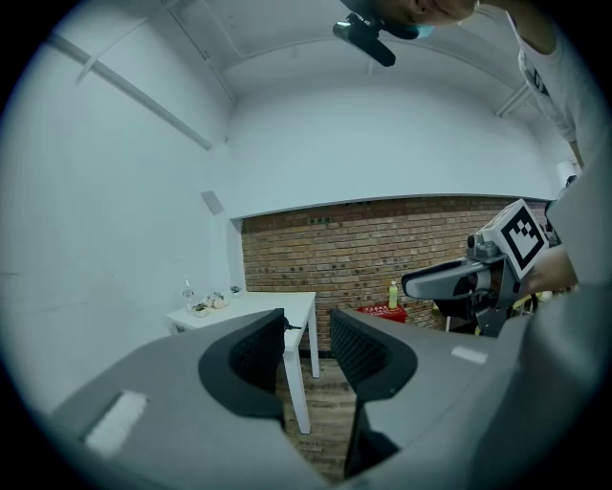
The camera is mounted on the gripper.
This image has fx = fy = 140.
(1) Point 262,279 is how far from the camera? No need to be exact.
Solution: 1.31 metres or so.
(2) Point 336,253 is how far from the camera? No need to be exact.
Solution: 1.20 metres or so.
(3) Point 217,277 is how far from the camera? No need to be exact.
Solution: 1.16 metres or so.
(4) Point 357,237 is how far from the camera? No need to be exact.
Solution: 1.17 metres or so.
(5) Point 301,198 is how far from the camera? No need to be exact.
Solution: 1.11 metres or so.
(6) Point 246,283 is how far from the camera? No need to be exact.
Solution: 1.34 metres or so.
